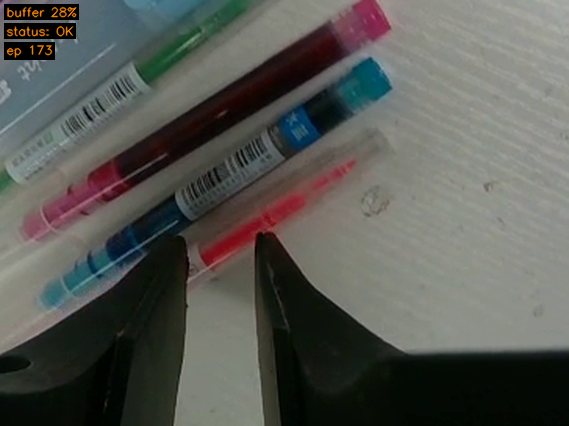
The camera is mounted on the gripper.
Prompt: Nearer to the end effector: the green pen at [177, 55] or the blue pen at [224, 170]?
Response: The blue pen

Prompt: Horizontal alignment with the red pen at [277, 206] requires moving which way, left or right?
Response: Right

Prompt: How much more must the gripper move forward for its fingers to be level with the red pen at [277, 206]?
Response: ~0.4 inches

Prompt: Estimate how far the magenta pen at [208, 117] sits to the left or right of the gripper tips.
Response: 0.1 inches to the left

